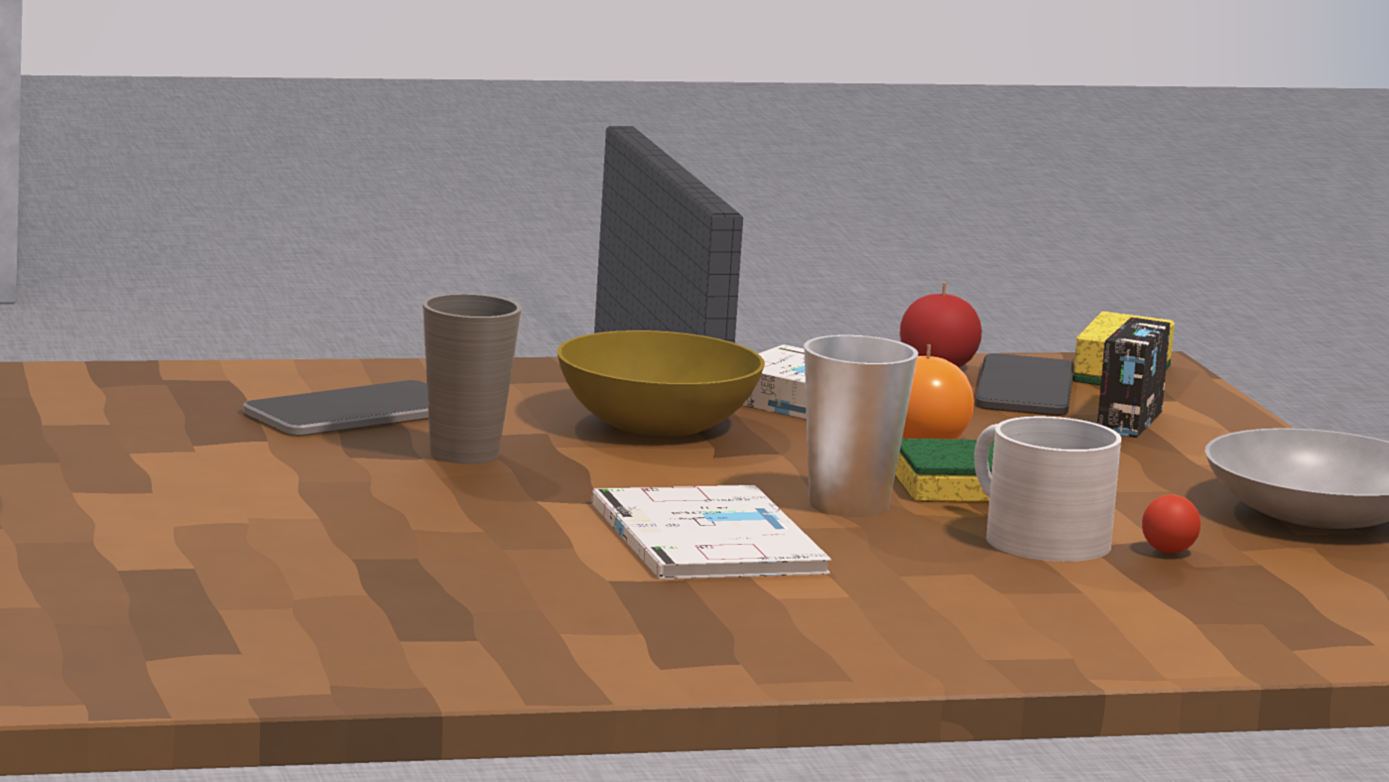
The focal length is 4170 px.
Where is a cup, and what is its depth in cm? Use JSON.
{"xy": [855, 420], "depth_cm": 284.2}
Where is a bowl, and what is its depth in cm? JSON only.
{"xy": [1306, 475], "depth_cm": 300.1}
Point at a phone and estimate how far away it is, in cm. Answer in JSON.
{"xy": [1025, 384], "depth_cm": 321.3}
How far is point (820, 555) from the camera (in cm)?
274.2
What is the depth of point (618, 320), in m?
5.499
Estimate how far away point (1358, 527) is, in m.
2.903
